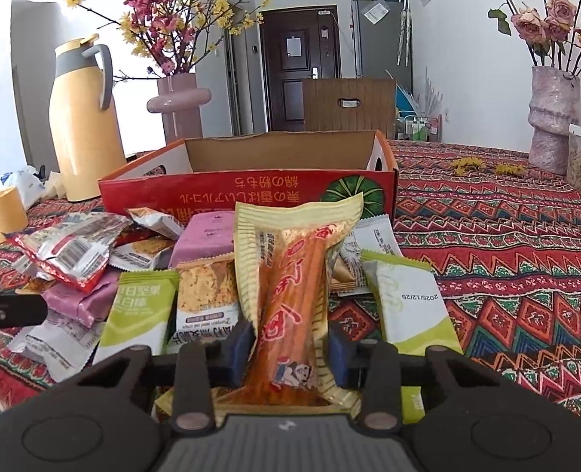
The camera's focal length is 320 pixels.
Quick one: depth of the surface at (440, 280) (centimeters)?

23.4 centimeters

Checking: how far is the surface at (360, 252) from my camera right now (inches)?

9.0 inches

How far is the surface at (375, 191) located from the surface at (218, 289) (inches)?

6.3 inches

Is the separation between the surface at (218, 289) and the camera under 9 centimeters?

nope

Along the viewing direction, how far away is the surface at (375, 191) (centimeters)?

27.1 centimeters

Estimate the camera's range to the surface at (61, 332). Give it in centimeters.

17.6 centimeters

